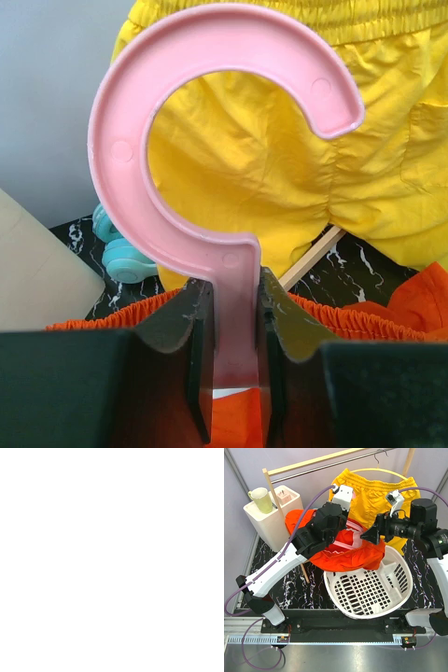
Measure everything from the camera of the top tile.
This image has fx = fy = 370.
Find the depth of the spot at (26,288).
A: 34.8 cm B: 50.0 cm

B

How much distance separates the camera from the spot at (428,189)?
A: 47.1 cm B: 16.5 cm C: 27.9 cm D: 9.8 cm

A

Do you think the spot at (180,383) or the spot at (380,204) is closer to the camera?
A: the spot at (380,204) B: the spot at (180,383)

B

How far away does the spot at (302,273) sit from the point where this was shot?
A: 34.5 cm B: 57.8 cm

B

